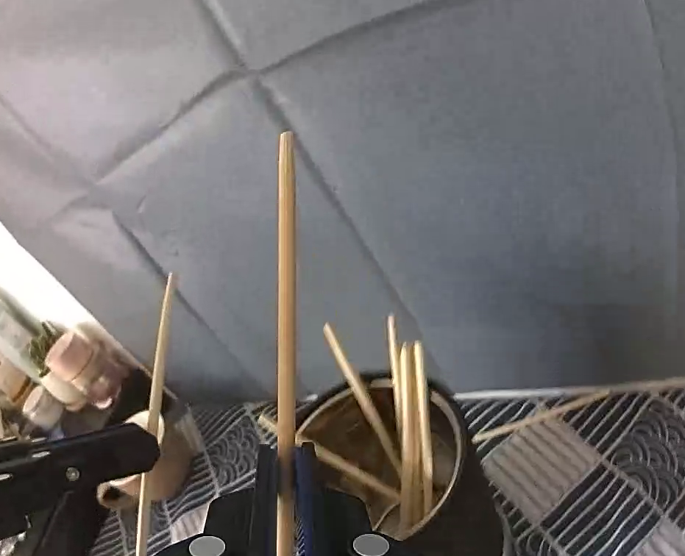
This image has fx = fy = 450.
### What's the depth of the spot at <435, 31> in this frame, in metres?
approx. 0.191 m

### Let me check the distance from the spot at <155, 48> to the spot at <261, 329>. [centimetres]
approx. 25.9 cm

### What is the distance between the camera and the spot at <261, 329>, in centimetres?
approx. 40.5 cm

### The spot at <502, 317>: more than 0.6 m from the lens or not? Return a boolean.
false

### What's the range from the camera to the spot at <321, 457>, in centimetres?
approx. 23.8 cm

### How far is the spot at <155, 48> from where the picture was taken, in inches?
approx. 9.0 in

